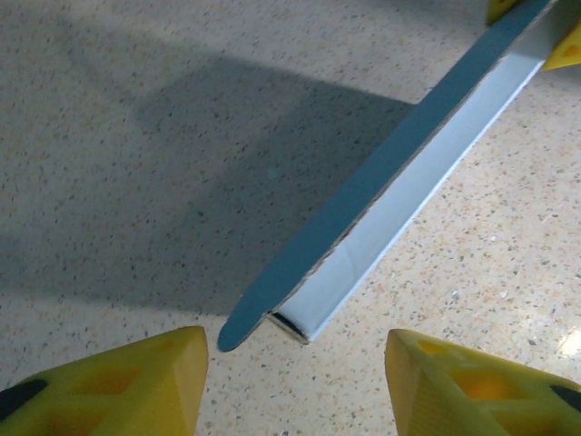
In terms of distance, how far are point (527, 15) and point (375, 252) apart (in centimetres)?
11.7

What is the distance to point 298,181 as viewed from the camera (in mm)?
278

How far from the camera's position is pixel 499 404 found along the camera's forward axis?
0.057 meters

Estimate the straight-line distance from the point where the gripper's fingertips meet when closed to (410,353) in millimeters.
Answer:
31

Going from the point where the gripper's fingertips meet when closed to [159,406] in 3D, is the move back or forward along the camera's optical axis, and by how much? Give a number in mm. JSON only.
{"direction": "back", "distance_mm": 29}

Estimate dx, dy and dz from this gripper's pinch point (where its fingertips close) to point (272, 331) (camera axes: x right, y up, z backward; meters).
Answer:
(-0.014, -0.046, -0.158)

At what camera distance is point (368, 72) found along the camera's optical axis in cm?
30.2

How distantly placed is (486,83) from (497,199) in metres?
0.162

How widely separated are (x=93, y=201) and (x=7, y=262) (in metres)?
0.077

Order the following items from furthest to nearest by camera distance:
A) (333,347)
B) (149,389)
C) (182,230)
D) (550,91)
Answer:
(550,91), (182,230), (333,347), (149,389)

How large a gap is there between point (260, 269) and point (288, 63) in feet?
0.586

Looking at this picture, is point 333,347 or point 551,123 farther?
point 551,123

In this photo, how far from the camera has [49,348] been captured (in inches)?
9.89

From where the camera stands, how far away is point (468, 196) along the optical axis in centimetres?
27.2

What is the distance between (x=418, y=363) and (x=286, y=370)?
0.193 meters

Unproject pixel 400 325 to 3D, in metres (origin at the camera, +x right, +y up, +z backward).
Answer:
(0.078, -0.077, -0.250)

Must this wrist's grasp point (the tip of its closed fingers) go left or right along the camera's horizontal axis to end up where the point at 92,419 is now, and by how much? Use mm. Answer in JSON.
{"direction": "left", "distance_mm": 34}

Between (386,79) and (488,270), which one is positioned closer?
(488,270)

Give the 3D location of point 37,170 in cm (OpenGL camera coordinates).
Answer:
(-20.6, 3.8, -28.6)

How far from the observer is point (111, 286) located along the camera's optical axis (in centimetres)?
26.1

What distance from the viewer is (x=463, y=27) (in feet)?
1.020

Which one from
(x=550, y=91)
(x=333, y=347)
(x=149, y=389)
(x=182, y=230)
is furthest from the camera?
(x=550, y=91)

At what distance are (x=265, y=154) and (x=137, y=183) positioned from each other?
0.105 m

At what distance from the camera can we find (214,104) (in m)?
0.297

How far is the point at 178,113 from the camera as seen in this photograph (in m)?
0.295

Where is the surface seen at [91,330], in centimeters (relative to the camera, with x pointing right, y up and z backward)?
(-14.4, -8.2, -25.4)
